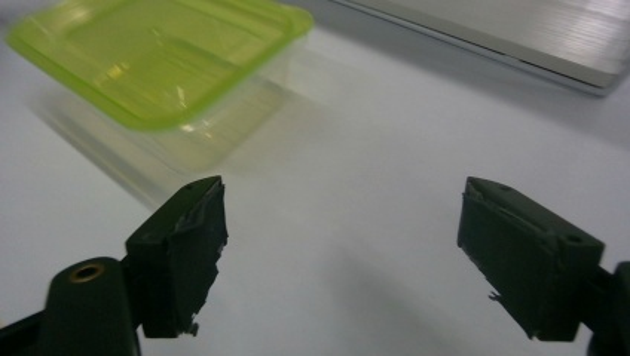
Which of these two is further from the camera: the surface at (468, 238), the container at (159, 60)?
The container at (159, 60).
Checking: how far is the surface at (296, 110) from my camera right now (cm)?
Depth: 20.7 centimeters.
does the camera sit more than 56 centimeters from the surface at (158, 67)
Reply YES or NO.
NO
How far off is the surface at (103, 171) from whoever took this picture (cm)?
The camera is 18.4 centimeters from the surface at (103, 171).
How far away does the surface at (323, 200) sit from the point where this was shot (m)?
It's about 0.169 meters away.
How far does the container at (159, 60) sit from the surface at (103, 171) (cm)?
approx 9.7 centimeters
